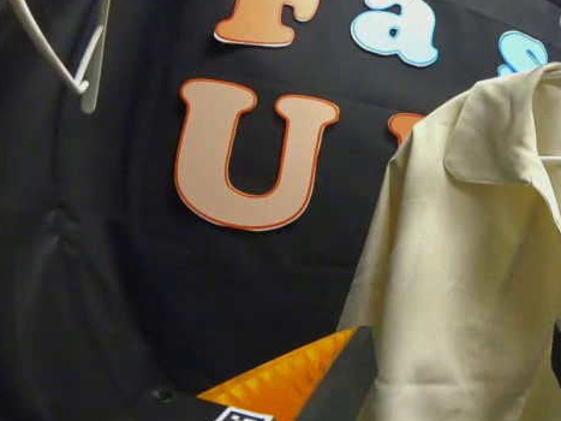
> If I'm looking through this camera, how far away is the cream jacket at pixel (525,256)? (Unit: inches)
I'd say 11.0 inches.
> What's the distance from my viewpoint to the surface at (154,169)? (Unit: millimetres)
Depth: 778 millimetres.
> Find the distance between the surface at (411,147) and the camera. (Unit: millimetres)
328 millimetres.
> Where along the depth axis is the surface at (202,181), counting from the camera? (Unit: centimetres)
Close to 76.9 centimetres.
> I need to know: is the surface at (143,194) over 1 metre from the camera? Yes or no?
No.
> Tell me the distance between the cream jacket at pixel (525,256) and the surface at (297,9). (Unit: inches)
Just about 32.3 inches.
